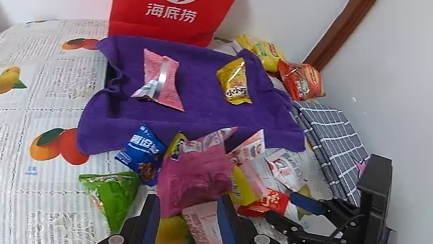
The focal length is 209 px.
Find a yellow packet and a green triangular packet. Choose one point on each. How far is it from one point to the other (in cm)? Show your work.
Yellow packet: at (234, 80), depth ≈ 35.1 cm
Green triangular packet: at (111, 194), depth ≈ 17.5 cm
Difference across the image ≈ 21.9 cm
Depth difference = 35.1 - 17.5 = 17.6 cm
Total distance = √(difference across the image² + depth difference²) = √(21.9² + 17.6²) = 28.1 cm
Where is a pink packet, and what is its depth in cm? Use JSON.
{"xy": [161, 78], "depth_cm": 27.4}
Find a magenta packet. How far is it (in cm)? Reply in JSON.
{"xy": [196, 176], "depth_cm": 21.3}
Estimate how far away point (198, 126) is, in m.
0.264
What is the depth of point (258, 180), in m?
0.266
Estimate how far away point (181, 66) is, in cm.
37.8
